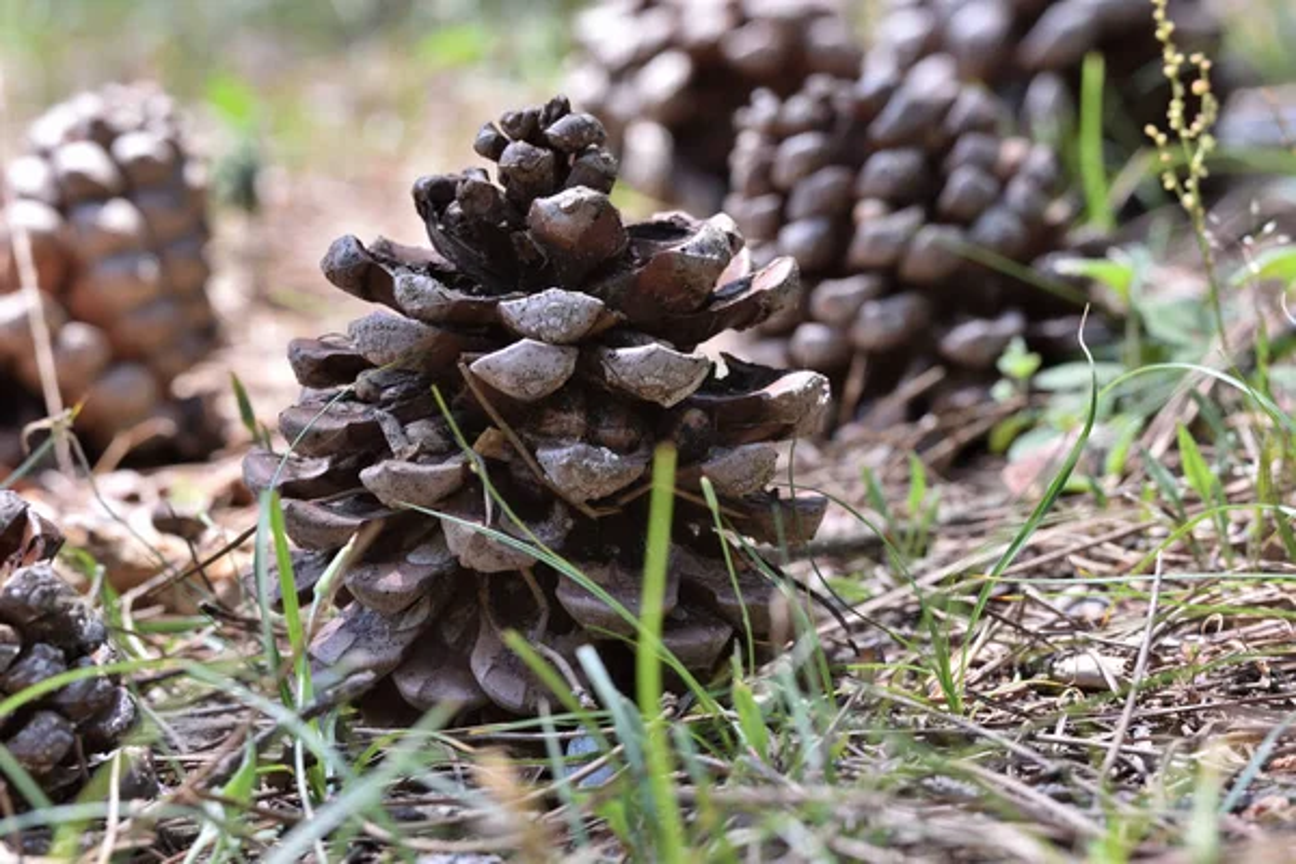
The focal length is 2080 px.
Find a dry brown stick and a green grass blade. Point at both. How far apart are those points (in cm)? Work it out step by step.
Dry brown stick: at (1137, 677), depth ≈ 31.8 cm
Green grass blade: at (1094, 145), depth ≈ 56.5 cm
Gap in the image plane ≈ 12.4 cm
Depth gap = 56.5 - 31.8 = 24.7 cm
Distance = √(gap in the image plane² + depth gap²) = √(12.4² + 24.7²) = 27.6 cm
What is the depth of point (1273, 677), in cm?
32.5
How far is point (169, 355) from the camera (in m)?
0.55
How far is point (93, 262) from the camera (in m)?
0.53
